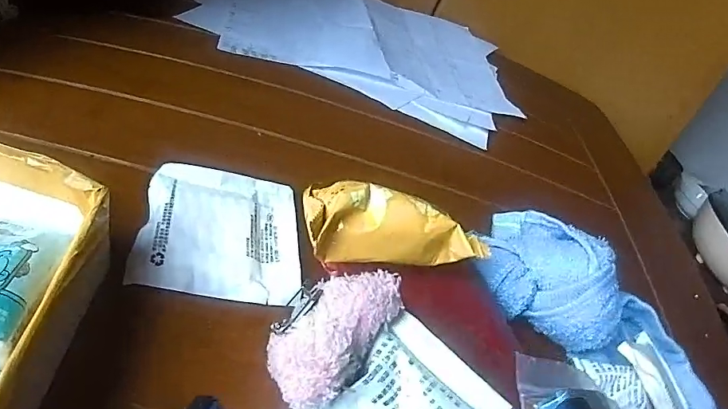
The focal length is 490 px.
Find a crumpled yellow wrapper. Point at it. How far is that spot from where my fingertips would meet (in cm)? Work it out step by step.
Where the fingertips would meet: pixel (388, 396), depth ≈ 13.1 cm
Crumpled yellow wrapper: pixel (383, 222), depth ≈ 20.2 cm
Forward = object depth - fingertip depth = 20.2 - 13.1 = 7.1 cm
Right of the fingertips ≈ -0.2 cm
Down from the fingertips ≈ -5.4 cm
Total distance = √(forward² + right² + down²) = √(7.1² + (-0.2)² + (-5.4)²) = 8.9 cm
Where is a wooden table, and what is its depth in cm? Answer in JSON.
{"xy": [143, 102], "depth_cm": 26.8}
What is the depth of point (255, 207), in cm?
23.7
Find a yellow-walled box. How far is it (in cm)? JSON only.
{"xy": [96, 230], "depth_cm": 15.4}
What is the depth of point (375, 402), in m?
0.168
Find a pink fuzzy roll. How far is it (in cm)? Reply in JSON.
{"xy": [331, 337], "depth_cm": 16.4}
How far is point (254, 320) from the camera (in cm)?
20.1
